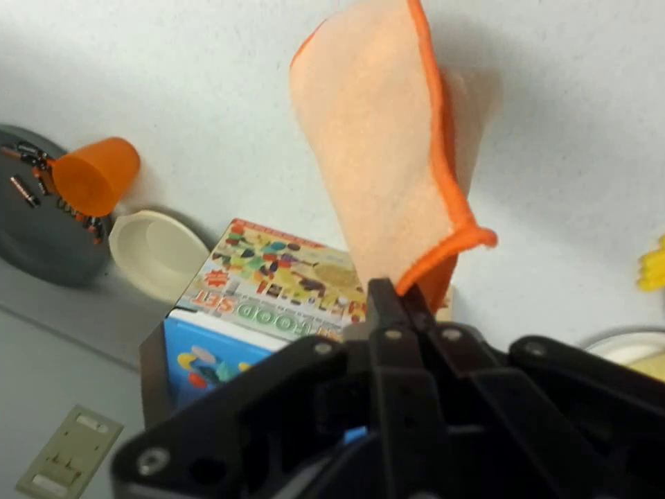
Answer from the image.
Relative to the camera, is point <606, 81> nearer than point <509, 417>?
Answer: no
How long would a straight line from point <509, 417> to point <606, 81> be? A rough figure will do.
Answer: approx. 44 centimetres
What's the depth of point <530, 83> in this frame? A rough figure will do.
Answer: approx. 46 centimetres
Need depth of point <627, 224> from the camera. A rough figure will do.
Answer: approx. 52 centimetres
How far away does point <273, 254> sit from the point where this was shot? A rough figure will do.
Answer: approx. 60 centimetres
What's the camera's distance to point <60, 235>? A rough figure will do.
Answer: approx. 73 centimetres
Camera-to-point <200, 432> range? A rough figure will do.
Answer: approx. 9 centimetres
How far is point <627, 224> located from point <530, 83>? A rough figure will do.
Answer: approx. 18 centimetres
